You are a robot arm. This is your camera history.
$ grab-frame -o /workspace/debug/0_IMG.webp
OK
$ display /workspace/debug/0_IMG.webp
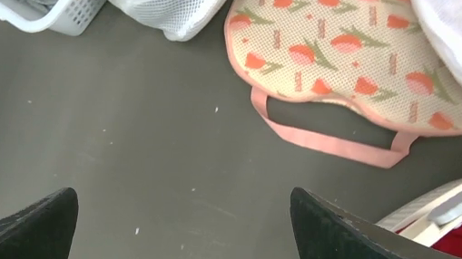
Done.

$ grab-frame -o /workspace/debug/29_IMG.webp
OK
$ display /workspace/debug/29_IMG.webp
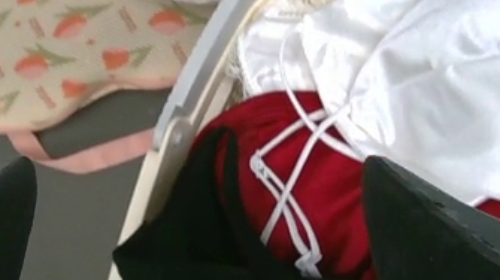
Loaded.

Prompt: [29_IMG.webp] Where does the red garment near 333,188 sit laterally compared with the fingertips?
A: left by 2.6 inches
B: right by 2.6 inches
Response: B

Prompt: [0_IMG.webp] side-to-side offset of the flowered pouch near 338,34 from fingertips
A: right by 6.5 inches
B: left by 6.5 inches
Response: A

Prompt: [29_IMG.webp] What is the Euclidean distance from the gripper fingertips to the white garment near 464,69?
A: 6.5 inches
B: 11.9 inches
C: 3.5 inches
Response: A

